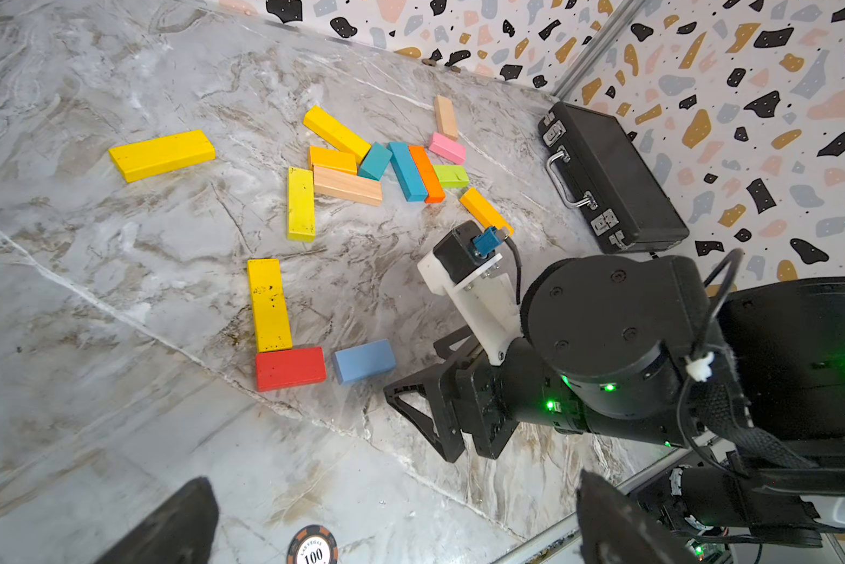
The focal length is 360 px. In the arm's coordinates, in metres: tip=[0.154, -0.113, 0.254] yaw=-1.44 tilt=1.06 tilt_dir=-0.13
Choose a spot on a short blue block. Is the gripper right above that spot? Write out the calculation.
Short blue block: pixel (364, 361)
Going straight down, the gripper lands at: (265, 508)
Offset right in the image: about 0.071 m
Offset up in the image: about 0.118 m
Image right, in the arm's axes = (cos(yaw), sin(yaw)) = (cos(-1.44), sin(-1.44)) = (0.130, -0.991)
Image up, in the arm's axes = (-sin(yaw), cos(yaw)) = (0.991, 0.130)
Move = offset right * image right + offset up * image up = 0.071 * (0.130, -0.991) + 0.118 * (0.991, 0.130) = (0.126, -0.055) m
Goal = tip + move = (0.154, -0.113) + (0.126, -0.055) = (0.280, -0.168) m
Distance to move = sqrt(0.126^2 + (-0.055)^2) = 0.137 m
Lined up (within 0.02 m)? 0.137 >= 0.02, so no
